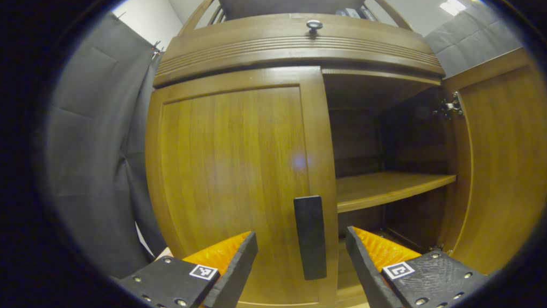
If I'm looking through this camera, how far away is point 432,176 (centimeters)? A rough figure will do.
Approximately 27 cm
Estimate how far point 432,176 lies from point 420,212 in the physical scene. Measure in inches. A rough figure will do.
Approximately 7 in
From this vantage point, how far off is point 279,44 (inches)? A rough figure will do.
Approximately 9 in
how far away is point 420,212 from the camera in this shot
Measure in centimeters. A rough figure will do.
Approximately 34 cm
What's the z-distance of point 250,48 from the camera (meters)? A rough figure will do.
Approximately 0.23 m
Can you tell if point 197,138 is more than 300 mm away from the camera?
Nope
